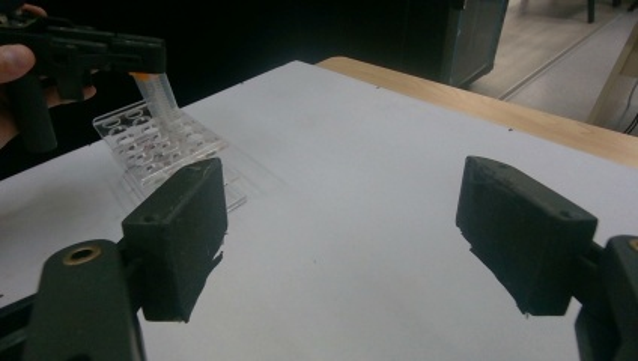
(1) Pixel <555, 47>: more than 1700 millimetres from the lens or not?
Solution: Yep.
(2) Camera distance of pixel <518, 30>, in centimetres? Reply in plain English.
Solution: The z-distance from the camera to pixel <518, 30> is 261.3 centimetres.
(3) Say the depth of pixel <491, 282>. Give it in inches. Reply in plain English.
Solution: Pixel <491, 282> has a depth from the camera of 9.4 inches.
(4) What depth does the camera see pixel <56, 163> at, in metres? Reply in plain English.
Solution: The depth of pixel <56, 163> is 0.421 metres.
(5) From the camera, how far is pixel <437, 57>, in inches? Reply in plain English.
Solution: Pixel <437, 57> sits 57.3 inches from the camera.
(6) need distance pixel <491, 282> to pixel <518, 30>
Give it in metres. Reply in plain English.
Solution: distance from pixel <491, 282> to pixel <518, 30> is roughly 3.076 metres
